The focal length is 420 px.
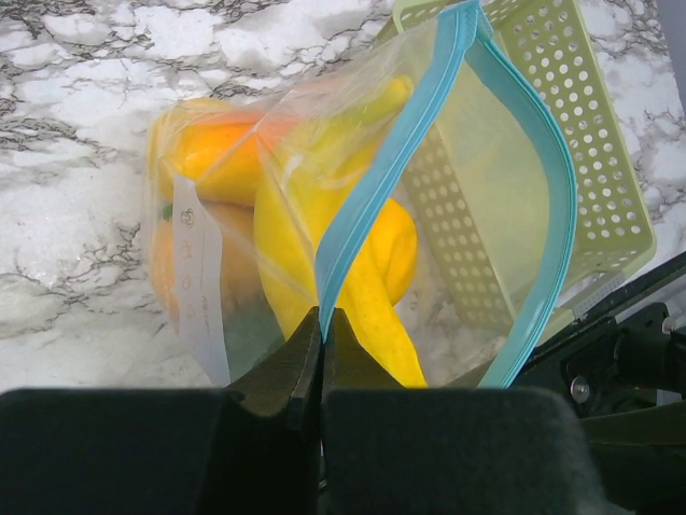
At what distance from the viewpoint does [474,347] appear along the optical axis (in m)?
0.421

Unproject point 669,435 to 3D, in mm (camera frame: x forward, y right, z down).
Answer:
(150, 119, 65)

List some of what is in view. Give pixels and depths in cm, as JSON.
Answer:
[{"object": "orange ball", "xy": [209, 139], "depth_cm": 23.0}, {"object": "light blue zipper", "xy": [392, 161], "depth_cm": 12.4}]

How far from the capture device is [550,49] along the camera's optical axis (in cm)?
42.4

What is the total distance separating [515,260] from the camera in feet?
1.419

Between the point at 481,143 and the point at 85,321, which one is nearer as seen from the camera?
the point at 85,321

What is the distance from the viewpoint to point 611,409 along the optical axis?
48.6cm

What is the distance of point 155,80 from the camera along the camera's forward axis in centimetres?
32.1

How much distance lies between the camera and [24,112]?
0.286 metres

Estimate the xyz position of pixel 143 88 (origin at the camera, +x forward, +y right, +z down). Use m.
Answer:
(0.317, -0.149, -0.126)

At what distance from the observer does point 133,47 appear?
316mm

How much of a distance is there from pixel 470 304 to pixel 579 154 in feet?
0.699

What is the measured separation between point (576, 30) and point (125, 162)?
41.8 cm

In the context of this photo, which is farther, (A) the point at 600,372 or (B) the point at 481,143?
(A) the point at 600,372

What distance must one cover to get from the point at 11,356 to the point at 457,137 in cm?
40.7

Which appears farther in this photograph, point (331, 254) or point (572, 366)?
point (572, 366)

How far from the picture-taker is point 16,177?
0.281 meters

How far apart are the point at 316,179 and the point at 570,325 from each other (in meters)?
0.426
